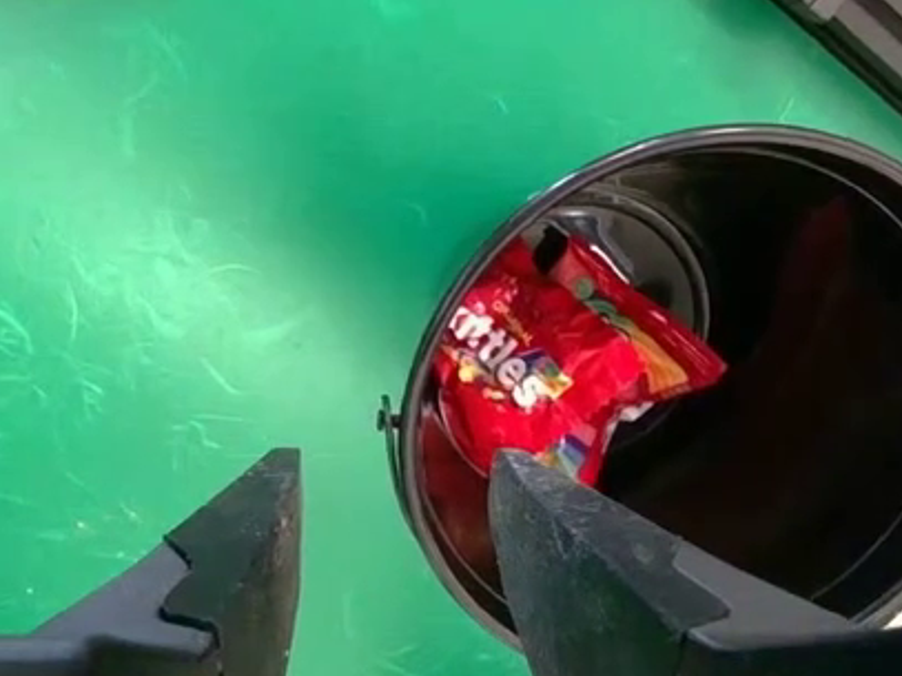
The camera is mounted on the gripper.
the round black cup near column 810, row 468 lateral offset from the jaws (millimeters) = right 137
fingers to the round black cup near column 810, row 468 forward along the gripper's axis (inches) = 4.2
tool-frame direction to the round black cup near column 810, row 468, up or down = down
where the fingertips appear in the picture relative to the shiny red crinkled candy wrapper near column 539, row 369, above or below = below
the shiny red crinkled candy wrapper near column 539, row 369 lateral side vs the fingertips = right
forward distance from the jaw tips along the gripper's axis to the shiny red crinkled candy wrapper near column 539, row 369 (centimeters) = 13.0
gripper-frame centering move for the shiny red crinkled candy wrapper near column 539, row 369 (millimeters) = right 53, then down 29
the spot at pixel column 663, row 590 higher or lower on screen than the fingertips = lower
